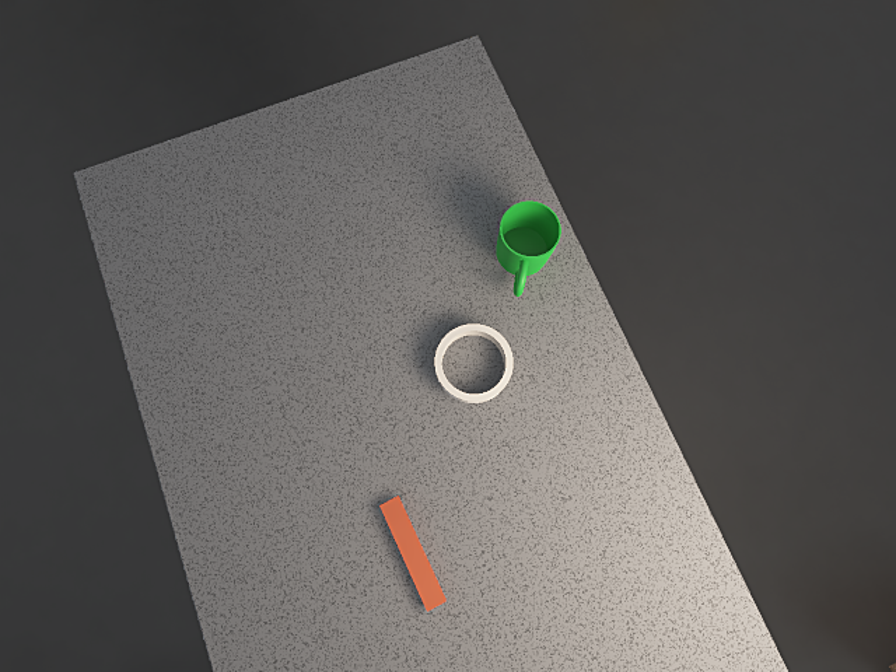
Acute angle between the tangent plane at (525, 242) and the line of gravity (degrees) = 90
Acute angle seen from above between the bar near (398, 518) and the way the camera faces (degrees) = 29
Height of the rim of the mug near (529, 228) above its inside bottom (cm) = 7
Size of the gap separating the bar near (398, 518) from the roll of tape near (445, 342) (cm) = 13
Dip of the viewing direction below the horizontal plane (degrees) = 77
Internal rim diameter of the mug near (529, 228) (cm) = 7
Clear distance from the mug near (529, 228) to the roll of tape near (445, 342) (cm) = 5
